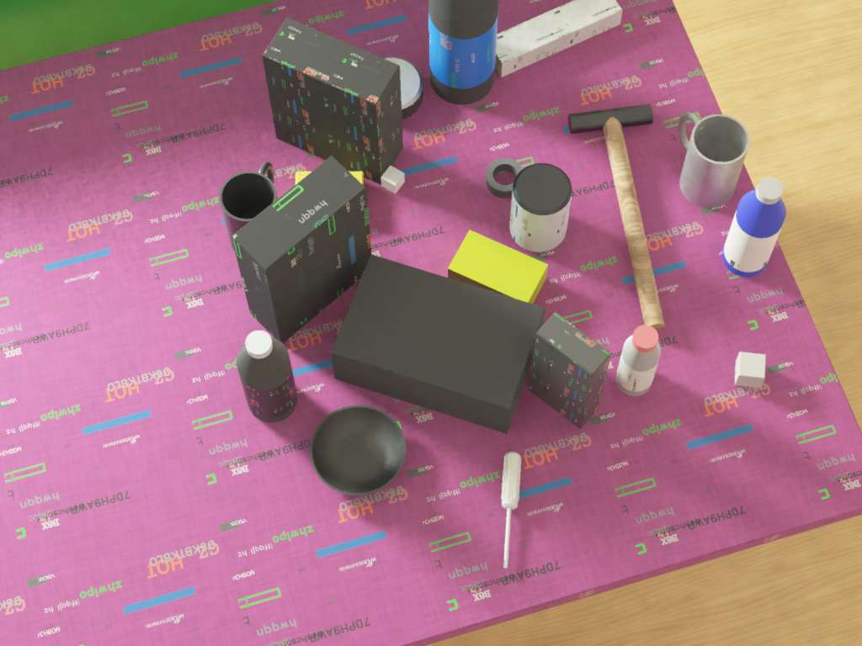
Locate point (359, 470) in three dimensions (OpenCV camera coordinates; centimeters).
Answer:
(-8.8, 18.0, 204.4)

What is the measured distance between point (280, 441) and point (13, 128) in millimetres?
585

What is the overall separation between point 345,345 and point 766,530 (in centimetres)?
55.2

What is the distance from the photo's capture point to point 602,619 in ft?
9.49

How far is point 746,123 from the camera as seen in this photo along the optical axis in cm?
330.2

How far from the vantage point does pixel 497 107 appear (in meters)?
2.26

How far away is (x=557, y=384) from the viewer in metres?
2.01

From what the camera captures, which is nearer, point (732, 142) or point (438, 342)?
point (438, 342)

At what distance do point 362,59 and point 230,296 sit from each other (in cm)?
34.9

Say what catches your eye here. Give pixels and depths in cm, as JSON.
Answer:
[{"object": "hammer", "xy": [626, 195], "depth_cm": 217.6}]

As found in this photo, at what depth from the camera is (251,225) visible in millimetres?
1948

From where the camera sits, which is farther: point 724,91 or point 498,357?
point 724,91

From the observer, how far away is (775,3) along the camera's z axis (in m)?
3.42

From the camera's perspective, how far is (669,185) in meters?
2.21

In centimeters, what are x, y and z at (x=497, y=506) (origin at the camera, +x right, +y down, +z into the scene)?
(8.0, 22.2, 202.8)

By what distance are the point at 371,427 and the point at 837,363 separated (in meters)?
1.31

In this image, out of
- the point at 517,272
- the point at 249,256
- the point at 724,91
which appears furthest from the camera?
the point at 724,91

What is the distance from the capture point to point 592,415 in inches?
81.68
